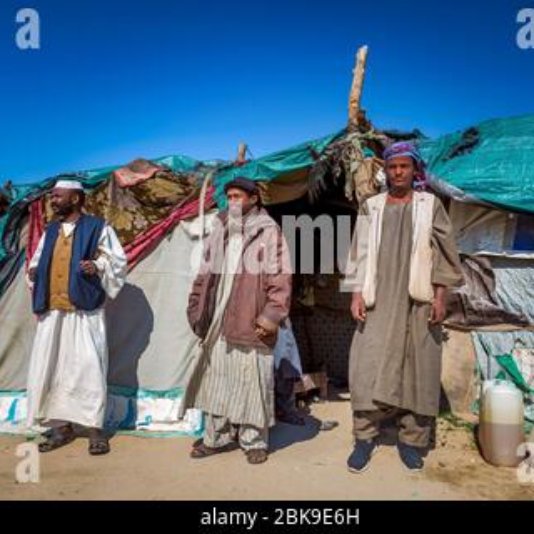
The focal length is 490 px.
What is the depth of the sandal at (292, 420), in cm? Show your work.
Edges: (276, 417), (305, 421)
Physical span ≈ 27.1 cm
Span in pixels = sqrt((305 - 276)^2 + (421 - 417)^2) = 29 px
Depth = focal length * physical span / span in pixels = 490 * 27.1 / 29 = 457.9 cm
